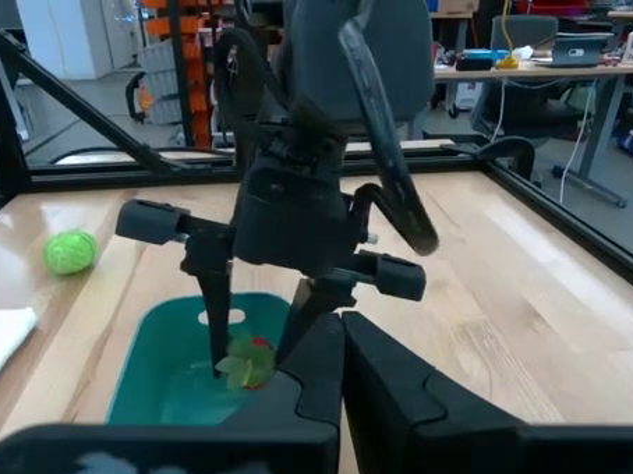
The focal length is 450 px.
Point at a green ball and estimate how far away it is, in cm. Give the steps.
Pixel: (71, 248)
Edge pixels: (65, 231), (75, 272)
Size in the image = √((75 − 65)² + (272 − 231)²) = 42 px
True size ≈ 4.4 cm
Distance from the camera = focal length × true size / size in the image = 450 × 4.4 / 42 = 47.1 cm
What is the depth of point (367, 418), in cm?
7.8
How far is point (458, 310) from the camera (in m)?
0.412
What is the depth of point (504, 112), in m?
2.704
